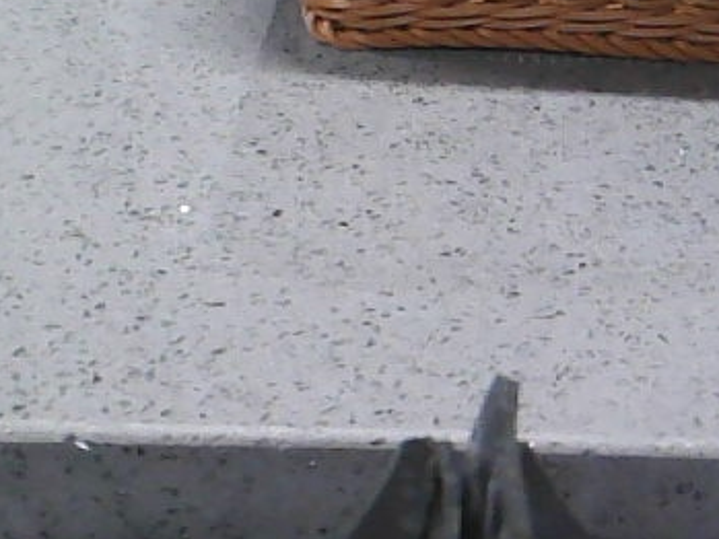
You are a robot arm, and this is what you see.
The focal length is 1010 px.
distance point (293, 93) and point (36, 5)
[A] 20 centimeters [B] 10 centimeters
[B]

How much more distant from the viewpoint is point (503, 225) than point (404, 396)?
[A] 7 centimeters [B] 3 centimeters [C] 2 centimeters [D] 5 centimeters
[D]

Point (293, 93) is how far from the camera?
[A] 29 centimeters [B] 20 centimeters
[A]

how far away is point (382, 192) from the camera in this shot
[A] 25 centimeters [B] 36 centimeters [C] 53 centimeters
[A]

Figure out whether point (36, 5) or point (645, 478) is nearer the camera.
[A] point (36, 5) [B] point (645, 478)
[B]

Give me the depth of point (310, 1).
[A] 30 centimeters [B] 43 centimeters [C] 61 centimeters
[A]

Measure the straight-line distance from point (645, 478) to point (503, 225).
[A] 8 centimeters [B] 4 centimeters
[A]

distance point (382, 192) and point (404, 396)
[A] 2 centimeters [B] 4 centimeters [C] 7 centimeters [D] 3 centimeters
[C]

